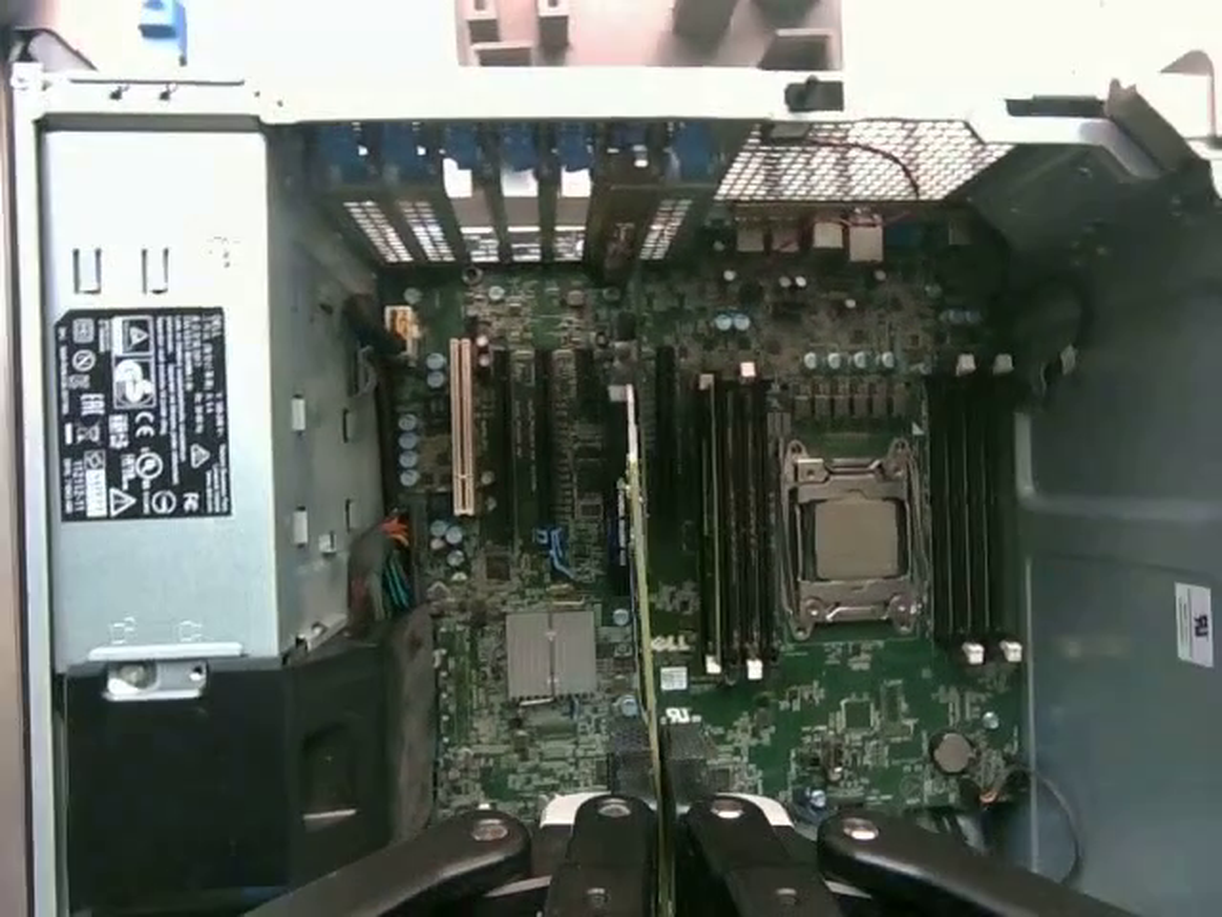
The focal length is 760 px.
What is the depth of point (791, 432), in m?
0.393
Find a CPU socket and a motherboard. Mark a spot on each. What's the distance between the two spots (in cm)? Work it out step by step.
CPU socket: at (850, 564), depth ≈ 38.7 cm
Motherboard: at (690, 497), depth ≈ 38.8 cm
Offset across the image ≈ 8.9 cm
Depth offset = 38.8 − 38.7 = 0.1 cm
Straight-line distance = √(offset across the image² + depth offset²) = √(8.9² + 0.1²) = 8.9 cm
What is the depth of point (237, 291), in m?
0.231
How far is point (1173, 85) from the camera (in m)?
0.254
